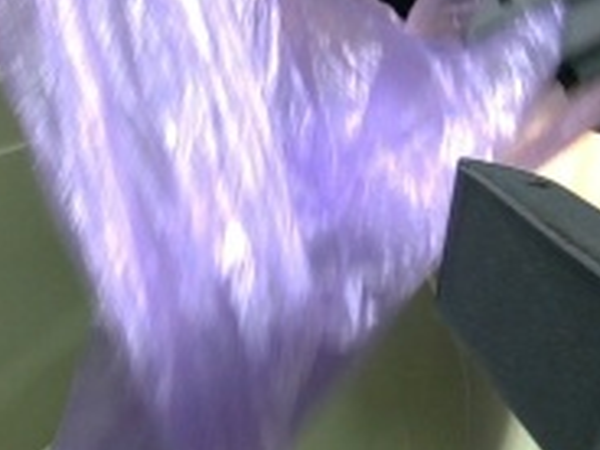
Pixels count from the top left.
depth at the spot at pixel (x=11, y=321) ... 27.4 cm
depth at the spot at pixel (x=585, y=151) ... 54.4 cm
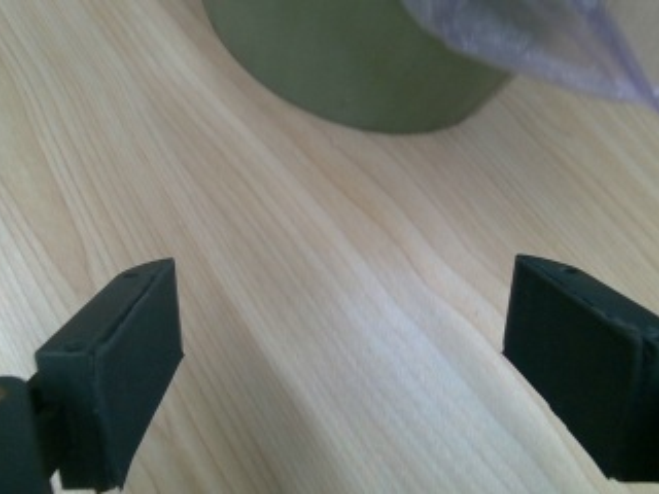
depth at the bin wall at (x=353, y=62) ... 16.5 cm
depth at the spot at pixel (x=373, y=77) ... 17.0 cm
